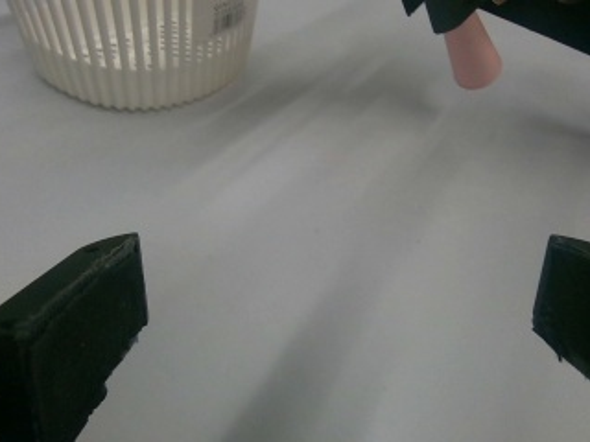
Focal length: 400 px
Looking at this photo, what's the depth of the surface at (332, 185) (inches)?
9.7 inches
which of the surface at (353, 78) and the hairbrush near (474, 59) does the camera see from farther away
the surface at (353, 78)
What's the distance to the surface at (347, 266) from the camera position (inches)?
8.3 inches
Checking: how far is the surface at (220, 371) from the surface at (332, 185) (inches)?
5.1 inches
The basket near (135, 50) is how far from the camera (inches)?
8.5 inches
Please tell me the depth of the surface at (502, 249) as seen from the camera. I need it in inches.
9.4 inches
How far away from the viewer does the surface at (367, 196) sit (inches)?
9.7 inches
